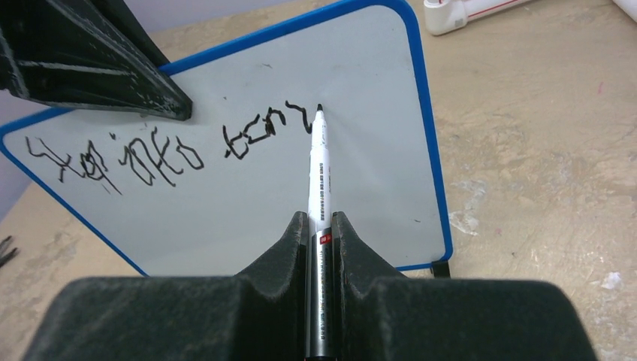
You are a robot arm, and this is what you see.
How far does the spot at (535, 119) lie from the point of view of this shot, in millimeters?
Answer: roughly 327mm
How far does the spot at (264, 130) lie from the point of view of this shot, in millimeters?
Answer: roughly 198mm
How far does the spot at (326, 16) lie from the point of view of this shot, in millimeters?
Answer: roughly 154mm
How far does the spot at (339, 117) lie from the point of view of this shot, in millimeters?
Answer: roughly 187mm
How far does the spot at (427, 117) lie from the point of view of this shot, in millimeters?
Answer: roughly 183mm
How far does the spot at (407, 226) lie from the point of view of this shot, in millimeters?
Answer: roughly 238mm
